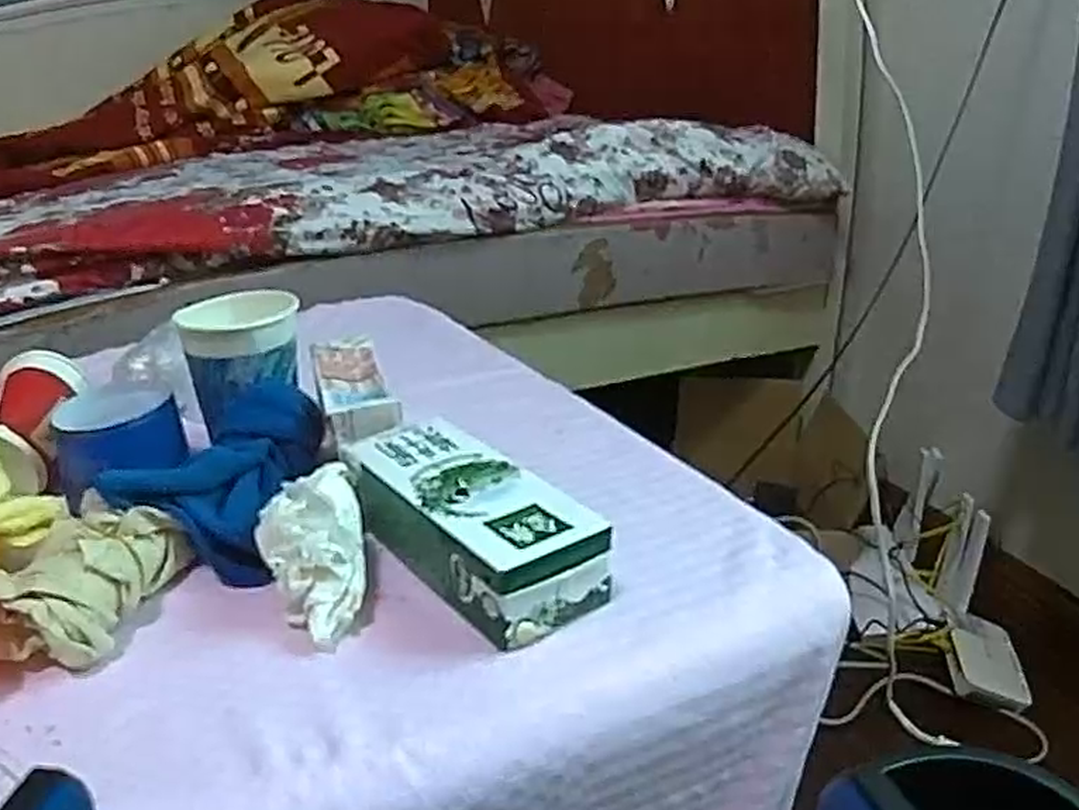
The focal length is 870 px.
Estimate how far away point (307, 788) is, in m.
0.270
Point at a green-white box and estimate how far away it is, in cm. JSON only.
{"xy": [489, 530], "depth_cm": 32.6}
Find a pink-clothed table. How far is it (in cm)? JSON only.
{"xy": [334, 769], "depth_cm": 27.5}
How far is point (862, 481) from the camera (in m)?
0.999
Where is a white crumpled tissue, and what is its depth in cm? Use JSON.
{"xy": [320, 544], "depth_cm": 33.0}
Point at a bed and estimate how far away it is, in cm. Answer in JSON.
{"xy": [221, 234], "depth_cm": 76.2}
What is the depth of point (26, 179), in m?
1.306
